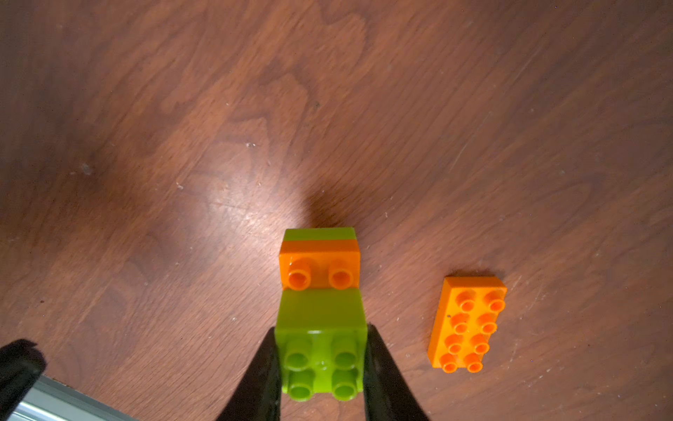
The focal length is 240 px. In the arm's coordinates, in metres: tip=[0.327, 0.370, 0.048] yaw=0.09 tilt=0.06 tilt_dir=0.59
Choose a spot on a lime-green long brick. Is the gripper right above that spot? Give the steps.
Lime-green long brick: at (321, 326)
Where the gripper would land: (327, 341)
Offset right in the picture ≈ -0.003 m
Offset up in the picture ≈ 0.016 m
Picture right, in the arm's axes = (cos(yaw), sin(yaw)) = (cos(0.09), sin(0.09)) = (0.996, 0.090)
Picture up, in the arm's axes = (-sin(yaw), cos(yaw)) = (-0.090, 0.996)
Move = offset right × picture right + offset up × picture up = -0.003 × (0.996, 0.090) + 0.016 × (-0.090, 0.996) = (-0.004, 0.016) m
Goal = tip + move = (0.327, 0.370) + (-0.004, 0.016) = (0.323, 0.386) m
Distance to move = √((-0.004)² + 0.016²) = 0.016 m
Lined up (within 0.02 m)? 0.016 < 0.02, so yes
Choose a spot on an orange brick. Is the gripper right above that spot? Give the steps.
Orange brick: at (473, 297)
Where the gripper would land: (327, 341)
Offset right in the picture ≈ 0.083 m
Offset up in the picture ≈ -0.013 m, ignoring height (the point only appears above the landing spot because of the viewpoint)
Picture right, in the arm's axes = (cos(yaw), sin(yaw)) = (cos(0.09), sin(0.09)) = (0.996, 0.090)
Picture up, in the arm's axes = (-sin(yaw), cos(yaw)) = (-0.090, 0.996)
Move = offset right × picture right + offset up × picture up = 0.083 × (0.996, 0.090) + (-0.013) × (-0.090, 0.996) = (0.084, -0.005) m
Goal = tip + move = (0.327, 0.370) + (0.084, -0.005) = (0.411, 0.365) m
Distance to move = √(0.084² + (-0.005)²) = 0.084 m
Lined up (within 0.02 m)? 0.084 ≥ 0.02, so no
